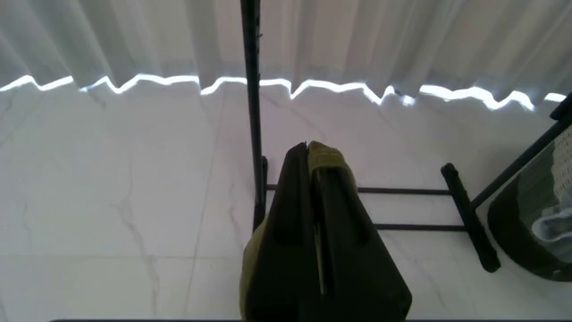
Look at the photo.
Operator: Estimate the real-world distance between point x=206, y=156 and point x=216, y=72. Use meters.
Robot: Best guess: 0.446 m.
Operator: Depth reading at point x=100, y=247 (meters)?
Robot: Maybe 0.868 m.
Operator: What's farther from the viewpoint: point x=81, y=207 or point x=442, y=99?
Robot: Point x=442, y=99, I'd say.
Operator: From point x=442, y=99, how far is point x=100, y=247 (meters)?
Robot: Looks like 1.543 m.
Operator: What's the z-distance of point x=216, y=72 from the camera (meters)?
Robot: 1.328 m from the camera.
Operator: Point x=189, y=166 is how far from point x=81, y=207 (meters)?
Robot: About 0.365 m apart.
